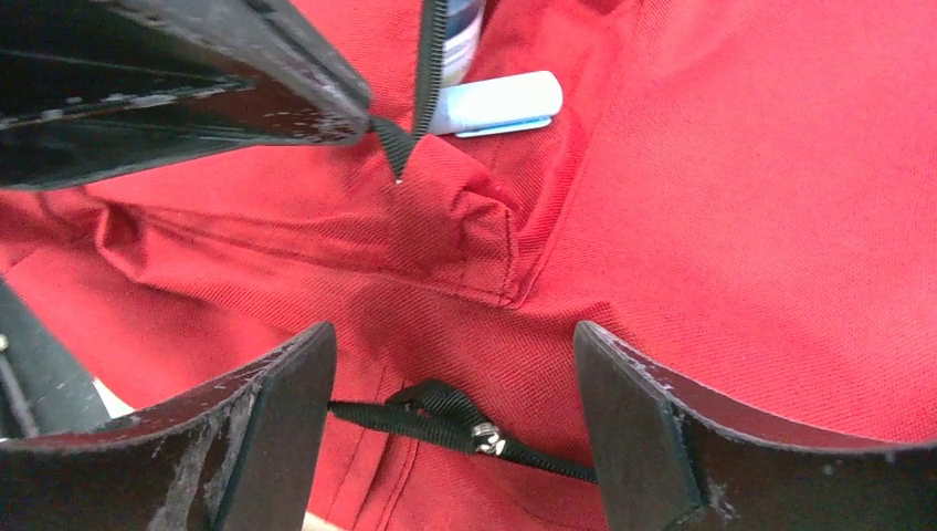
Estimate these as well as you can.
Prompt: What about the metal crimp at (490, 440), within 0.06 metres of the jaw tips?
a) Yes b) No
Response: a

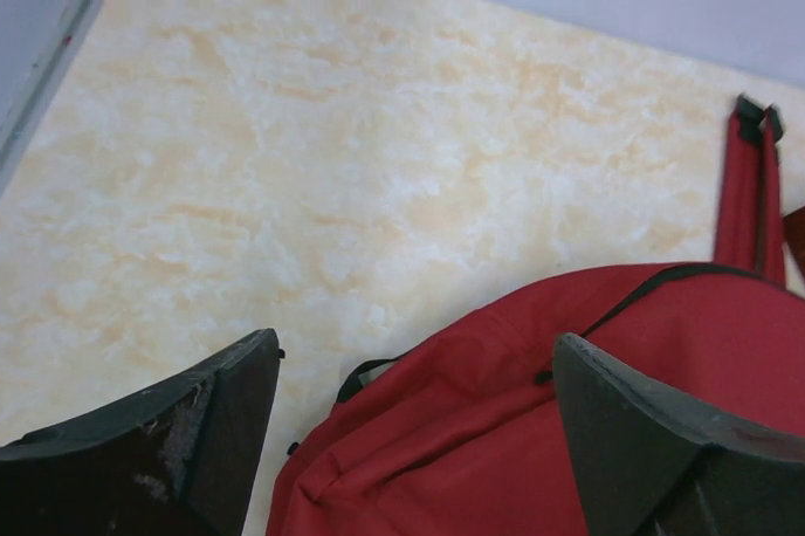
Prompt: What about the bag at (733, 345), within 0.1 metres of the jaw tips?
a) No b) Yes
Response: a

